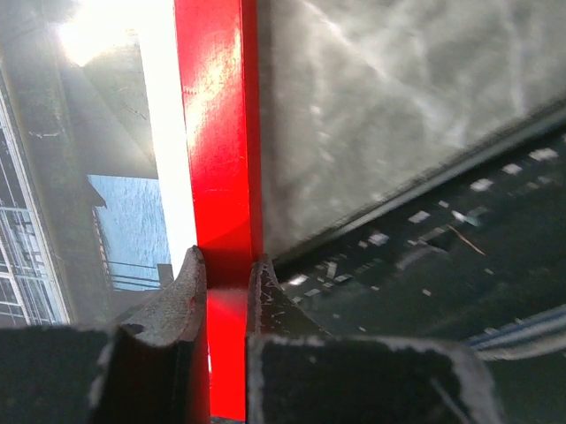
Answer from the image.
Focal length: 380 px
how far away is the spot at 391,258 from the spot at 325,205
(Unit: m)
0.033 m
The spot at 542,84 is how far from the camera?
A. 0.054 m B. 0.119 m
B
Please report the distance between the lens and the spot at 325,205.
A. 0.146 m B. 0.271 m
A
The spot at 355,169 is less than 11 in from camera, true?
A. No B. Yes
B
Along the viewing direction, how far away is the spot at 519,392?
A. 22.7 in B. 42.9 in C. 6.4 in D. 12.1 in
C
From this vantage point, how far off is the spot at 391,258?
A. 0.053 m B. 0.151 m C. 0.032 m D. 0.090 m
B
